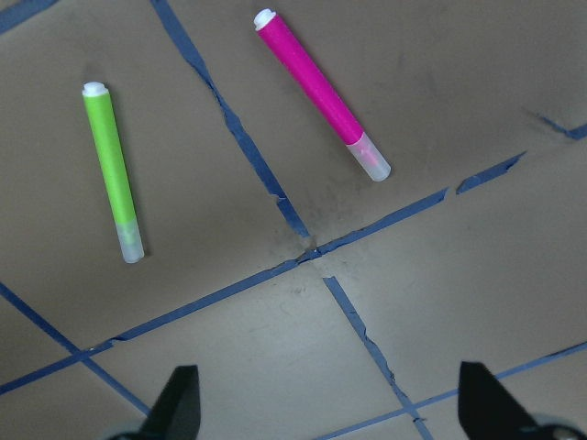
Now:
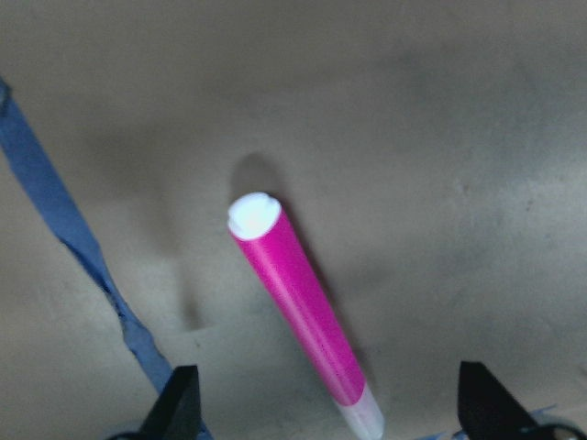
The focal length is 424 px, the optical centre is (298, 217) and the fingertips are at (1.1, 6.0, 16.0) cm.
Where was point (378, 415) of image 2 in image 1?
[380, 158]
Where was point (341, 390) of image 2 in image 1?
[345, 131]
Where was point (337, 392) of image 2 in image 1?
[343, 134]
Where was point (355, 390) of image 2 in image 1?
[356, 134]
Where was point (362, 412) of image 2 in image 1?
[365, 151]
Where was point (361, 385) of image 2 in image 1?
[360, 132]
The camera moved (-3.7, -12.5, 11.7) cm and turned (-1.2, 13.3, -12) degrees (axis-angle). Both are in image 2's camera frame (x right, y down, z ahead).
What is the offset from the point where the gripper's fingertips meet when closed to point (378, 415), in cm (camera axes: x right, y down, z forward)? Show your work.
Match in image 1: (380, 158)
Lens distortion: small
Without the rotation = (380, 158) rotated by (1.2, -13.3, 12) degrees = (293, 158)
Parallax in y = 158 - 415 = -257 px
Pixels from centre = 158 - 217 = -59 px
Depth = (focal length * move down - pixels from centre * move ahead) / parallax = (424 * (-12.5) - (-59) * 11.7) / (-257) = (-5300 - (-690.3)) / (-257) = -4609.7 / (-257) = 17.9 cm
Right of the camera = (x - centre x) * depth / focal length = (378 - 298) * 17.9 / 424 = 3.4 cm
Down from the camera = (y - centre y) * depth / focal length = (415 - 217) * 17.9 / 424 = 8.4 cm
Offset = (right, down, depth) - fingertips = (3.4, 8.4, 17.9) - (1.1, 6.0, 16.0) = (2.3, 2.4, 1.9) cm
Would the fingertips close on that exact spot? no
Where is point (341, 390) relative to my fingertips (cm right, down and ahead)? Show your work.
Match in image 1: (345, 131)
Lens distortion: small
Without the rotation = (345, 131) rotated by (1.2, -13.3, 12) degrees = (265, 123)
Parallax in y = 123 - 390 = -267 px
Pixels from centre = 123 - 217 = -94 px
Depth = (focal length * move down - pixels from centre * move ahead) / parallax = (424 * (-12.5) - (-94) * 11.7) / (-267) = (-5300 - (-1099.8)) / (-267) = -4200.2 / (-267) = 15.7 cm
Right of the camera = (x - centre x) * depth / focal length = (341 - 298) * 15.7 / 424 = 1.6 cm
Down from the camera = (y - centre y) * depth / focal length = (390 - 217) * 15.7 / 424 = 6.4 cm
Offset = (right, down, depth) - fingertips = (1.6, 6.4, 15.7) - (1.1, 6.0, 16.0) = (0.5, 0.4, -0.3) cm
Would the fingertips close on that exact spot? yes
